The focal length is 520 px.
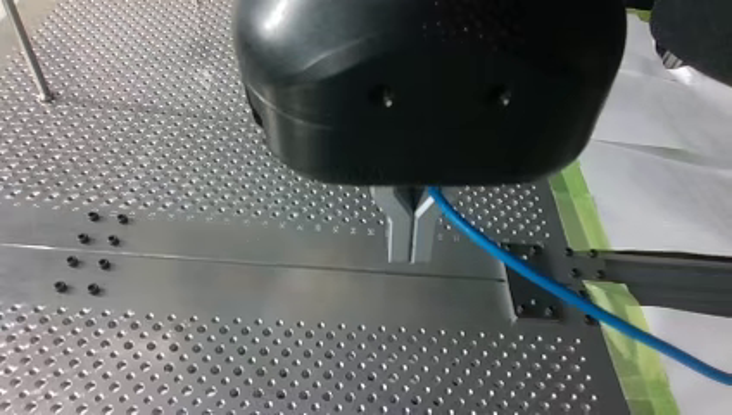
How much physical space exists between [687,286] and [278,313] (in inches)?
18.53

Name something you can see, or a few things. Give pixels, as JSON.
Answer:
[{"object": "cable", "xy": [534, 280]}]

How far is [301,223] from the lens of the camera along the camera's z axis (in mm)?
592

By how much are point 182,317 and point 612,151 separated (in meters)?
0.61

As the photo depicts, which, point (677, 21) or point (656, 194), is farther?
point (677, 21)

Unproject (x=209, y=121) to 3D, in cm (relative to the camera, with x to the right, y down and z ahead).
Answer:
(-21.1, -13.2, 68.3)

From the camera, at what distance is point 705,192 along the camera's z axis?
2.362 ft

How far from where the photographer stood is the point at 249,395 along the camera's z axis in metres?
0.46

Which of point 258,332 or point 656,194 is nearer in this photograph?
point 258,332

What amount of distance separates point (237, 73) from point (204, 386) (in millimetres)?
472

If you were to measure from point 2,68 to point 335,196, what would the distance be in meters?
0.49

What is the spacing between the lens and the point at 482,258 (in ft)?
1.94

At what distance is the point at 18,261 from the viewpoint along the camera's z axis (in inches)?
20.24

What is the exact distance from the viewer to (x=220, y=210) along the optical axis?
590 mm

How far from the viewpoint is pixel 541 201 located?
66.3cm

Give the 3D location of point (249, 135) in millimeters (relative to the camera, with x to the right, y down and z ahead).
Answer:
(-158, -113, 676)

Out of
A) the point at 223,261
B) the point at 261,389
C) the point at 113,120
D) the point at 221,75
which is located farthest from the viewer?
the point at 221,75

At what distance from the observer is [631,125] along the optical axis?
0.81m
